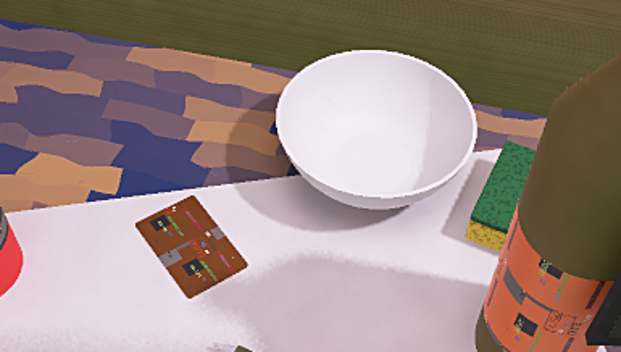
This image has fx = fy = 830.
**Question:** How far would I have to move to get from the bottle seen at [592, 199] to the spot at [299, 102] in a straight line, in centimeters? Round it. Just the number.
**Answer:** 34

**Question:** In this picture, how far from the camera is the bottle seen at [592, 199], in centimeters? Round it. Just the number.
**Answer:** 42

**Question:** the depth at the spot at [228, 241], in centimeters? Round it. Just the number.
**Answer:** 67

